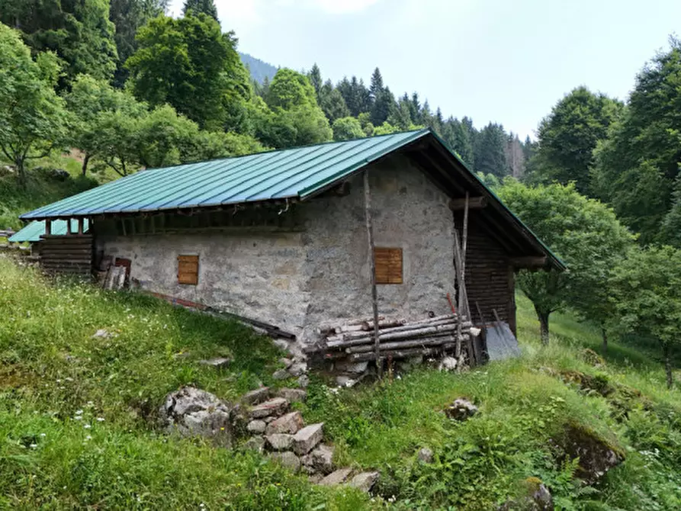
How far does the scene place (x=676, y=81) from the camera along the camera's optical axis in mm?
28500

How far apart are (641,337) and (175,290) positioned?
84.1ft

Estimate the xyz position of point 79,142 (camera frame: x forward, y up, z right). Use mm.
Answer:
(24406, 6271, -14443)

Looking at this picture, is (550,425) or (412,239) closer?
(550,425)

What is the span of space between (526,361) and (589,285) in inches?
522

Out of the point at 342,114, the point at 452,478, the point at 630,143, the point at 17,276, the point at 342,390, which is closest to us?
the point at 452,478

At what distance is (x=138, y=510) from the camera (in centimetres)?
403

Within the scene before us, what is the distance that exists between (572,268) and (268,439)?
19.6 metres

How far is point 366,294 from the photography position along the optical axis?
8.93 m

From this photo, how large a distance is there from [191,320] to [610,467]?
7411 millimetres

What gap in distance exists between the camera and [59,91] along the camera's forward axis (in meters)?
34.9

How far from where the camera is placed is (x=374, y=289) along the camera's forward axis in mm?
8320

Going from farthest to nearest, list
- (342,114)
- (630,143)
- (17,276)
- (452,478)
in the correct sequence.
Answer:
(342,114), (630,143), (17,276), (452,478)

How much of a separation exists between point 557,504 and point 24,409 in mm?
6487

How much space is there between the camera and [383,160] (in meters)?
9.23

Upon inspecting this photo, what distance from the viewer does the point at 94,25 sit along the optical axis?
39.5 m

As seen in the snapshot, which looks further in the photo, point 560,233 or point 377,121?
point 377,121

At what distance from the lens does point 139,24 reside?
5391 cm

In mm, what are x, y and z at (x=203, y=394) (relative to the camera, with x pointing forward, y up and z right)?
(6090, -1923, -1897)

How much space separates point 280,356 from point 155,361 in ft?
7.15

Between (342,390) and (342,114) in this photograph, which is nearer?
(342,390)

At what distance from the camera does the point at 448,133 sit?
73.6 meters

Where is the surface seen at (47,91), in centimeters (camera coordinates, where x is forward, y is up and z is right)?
(2280, 846, -1515)
